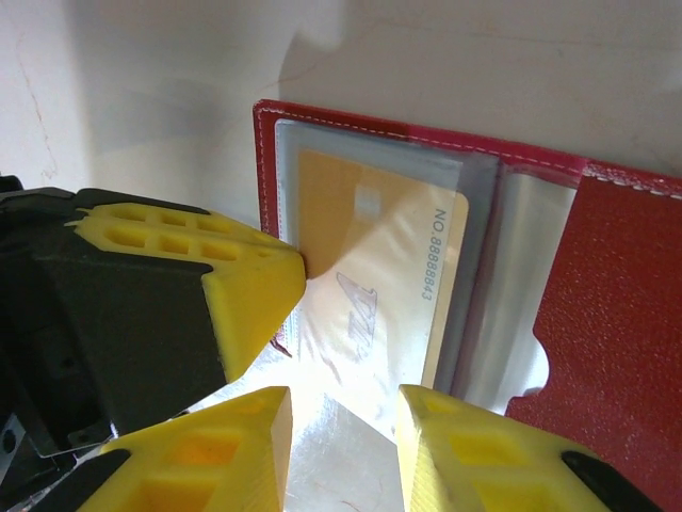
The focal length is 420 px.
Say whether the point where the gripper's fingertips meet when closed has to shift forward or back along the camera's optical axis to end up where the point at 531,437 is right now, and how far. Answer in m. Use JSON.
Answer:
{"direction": "back", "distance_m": 0.027}

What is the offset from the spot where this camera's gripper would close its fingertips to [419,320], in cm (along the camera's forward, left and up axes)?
(2.1, -2.1, 1.6)

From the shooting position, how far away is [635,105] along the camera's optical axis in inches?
3.02

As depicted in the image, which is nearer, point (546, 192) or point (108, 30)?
point (546, 192)

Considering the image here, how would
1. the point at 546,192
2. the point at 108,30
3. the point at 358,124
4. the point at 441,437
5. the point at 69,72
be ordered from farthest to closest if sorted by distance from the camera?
1. the point at 69,72
2. the point at 108,30
3. the point at 358,124
4. the point at 546,192
5. the point at 441,437

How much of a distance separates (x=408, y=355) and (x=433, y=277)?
0.03m

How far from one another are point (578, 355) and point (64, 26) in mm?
286

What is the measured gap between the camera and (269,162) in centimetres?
14.2

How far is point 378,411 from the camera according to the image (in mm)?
139

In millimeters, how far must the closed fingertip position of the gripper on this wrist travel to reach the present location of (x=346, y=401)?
59

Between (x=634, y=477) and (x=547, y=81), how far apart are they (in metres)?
0.09

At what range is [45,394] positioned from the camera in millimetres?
104

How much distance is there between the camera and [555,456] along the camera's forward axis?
62 millimetres

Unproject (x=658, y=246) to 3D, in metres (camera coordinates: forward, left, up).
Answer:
(0.077, -0.059, 0.002)

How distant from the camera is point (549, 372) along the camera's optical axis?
99mm

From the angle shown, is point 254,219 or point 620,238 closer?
point 620,238

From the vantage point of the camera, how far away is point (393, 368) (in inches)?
5.01

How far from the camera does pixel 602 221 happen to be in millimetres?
82

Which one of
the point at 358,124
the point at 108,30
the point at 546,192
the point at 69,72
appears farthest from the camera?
the point at 69,72

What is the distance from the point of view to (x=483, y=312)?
0.11 m

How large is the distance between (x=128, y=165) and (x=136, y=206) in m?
0.12

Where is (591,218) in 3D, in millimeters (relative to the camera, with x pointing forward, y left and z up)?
(83, -50, 8)

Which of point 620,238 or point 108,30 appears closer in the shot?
point 620,238

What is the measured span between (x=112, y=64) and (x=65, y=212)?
13.2 centimetres

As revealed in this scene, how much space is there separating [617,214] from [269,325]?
0.296 feet

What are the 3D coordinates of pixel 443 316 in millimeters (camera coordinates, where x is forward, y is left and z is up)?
(109, -27, -16)

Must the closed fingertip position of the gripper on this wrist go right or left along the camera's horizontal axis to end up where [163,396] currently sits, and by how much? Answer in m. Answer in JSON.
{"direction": "left", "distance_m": 0.048}
